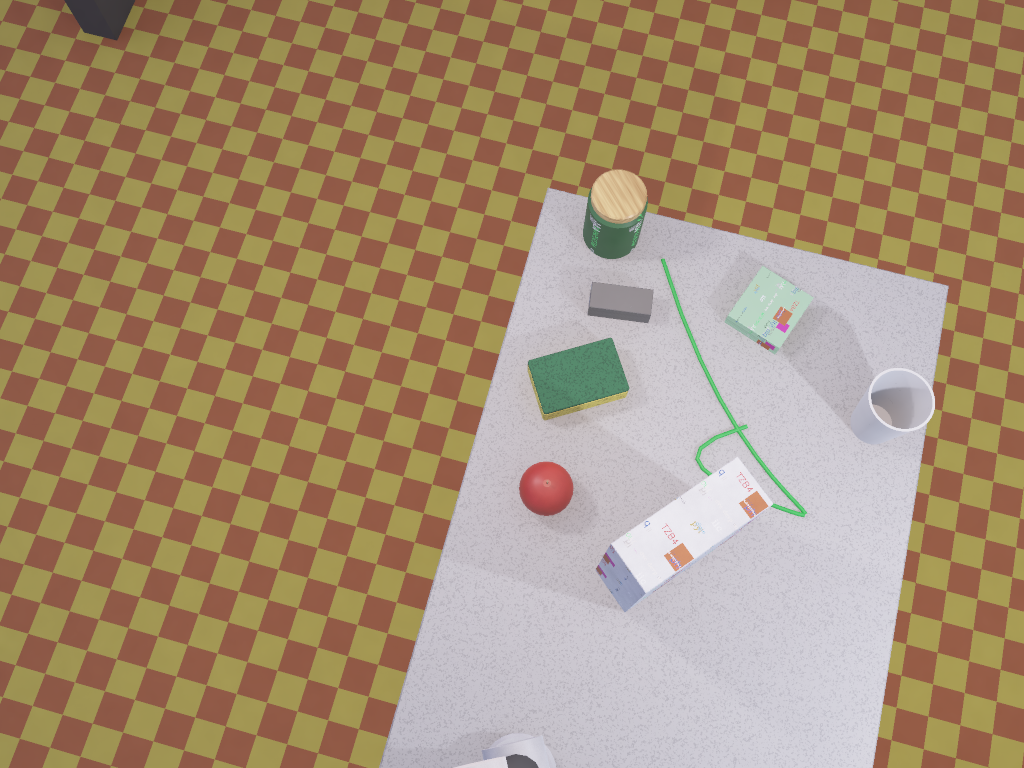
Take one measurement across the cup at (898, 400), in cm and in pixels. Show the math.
Physical size ≈ 10.2 cm
Edge pixels: (850, 419), (930, 388)
Size in pixels = √((930 - 850)² + (419 - 388)²) = 86 px
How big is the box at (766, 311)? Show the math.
Physical size ≈ 9.2 cm
Edge pixels: (749, 337), (787, 281)
Size in pixels = √((787 - 749)² + (337 - 281)²) = 68 px
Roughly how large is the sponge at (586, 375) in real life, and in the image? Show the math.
Physical size ≈ 11.5 cm
Edge pixels: (534, 391), (621, 366)
Size in pixels = √((621 - 534)² + (391 - 366)²) = 91 px
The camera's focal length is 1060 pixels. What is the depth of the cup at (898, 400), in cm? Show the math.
Depth = focal length × physical size / size in pixels = 1060 × 10.2 / 86 = 125.7 cm
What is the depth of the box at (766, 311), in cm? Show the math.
Depth = focal length × physical size / size in pixels = 1060 × 9.2 / 68 = 143.4 cm
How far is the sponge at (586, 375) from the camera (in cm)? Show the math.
Depth = focal length × physical size / size in pixels = 1060 × 11.5 / 91 = 134.0 cm
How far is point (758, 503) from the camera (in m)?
1.105
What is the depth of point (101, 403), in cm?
204.7
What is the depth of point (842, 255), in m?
2.150
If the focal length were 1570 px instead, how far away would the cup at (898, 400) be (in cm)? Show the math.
Depth = focal length × physical size / size in pixels = 1570 × 10.2 / 86 = 186.2 cm
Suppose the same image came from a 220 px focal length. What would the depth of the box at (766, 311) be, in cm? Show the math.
Depth = focal length × physical size / size in pixels = 220 × 9.2 / 68 = 29.8 cm
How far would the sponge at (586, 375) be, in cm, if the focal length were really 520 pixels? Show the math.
Depth = focal length × physical size / size in pixels = 520 × 11.5 / 91 = 65.7 cm
